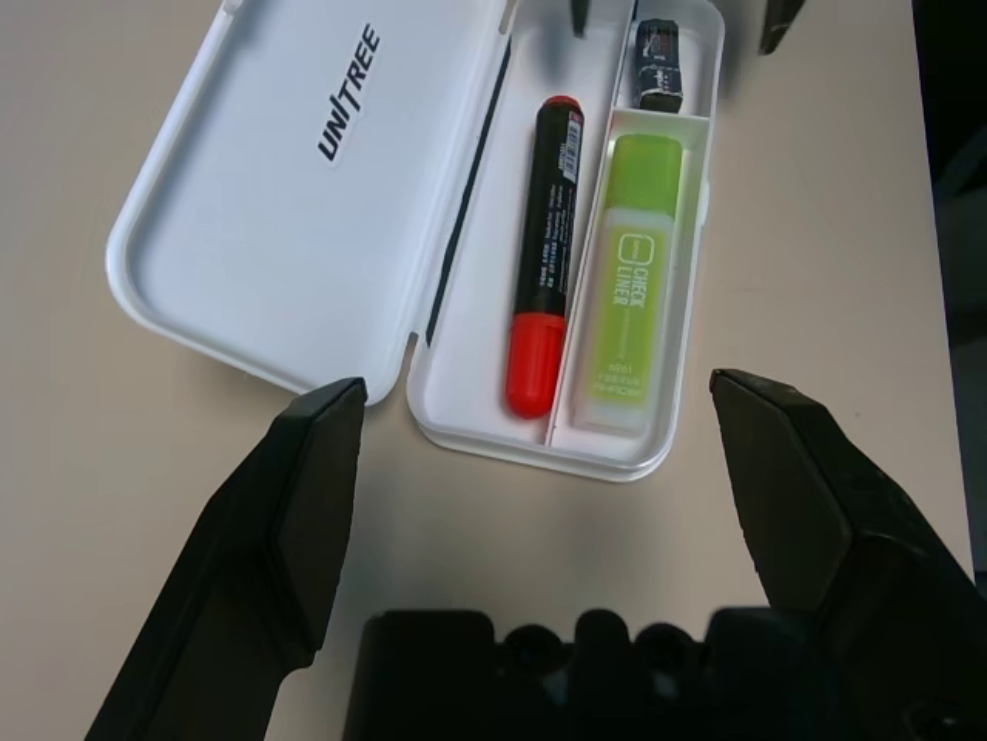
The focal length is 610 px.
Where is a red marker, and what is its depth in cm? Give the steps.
Position in the image: (543, 255)
Opposite edges: (520, 254), (569, 261)
Apparent span = sqrt((569 - 520)**2 + (261 - 254)**2) = 49 px
Physical span ~ 1.7 cm
Depth = focal length * physical span / apparent span = 610 * 1.7 / 49 = 21.2 cm
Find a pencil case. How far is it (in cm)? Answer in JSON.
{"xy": [309, 172], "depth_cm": 18.4}
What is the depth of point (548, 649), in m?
0.065
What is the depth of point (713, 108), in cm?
23.6
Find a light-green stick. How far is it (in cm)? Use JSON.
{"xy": [633, 277], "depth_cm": 20.6}
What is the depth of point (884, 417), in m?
0.195
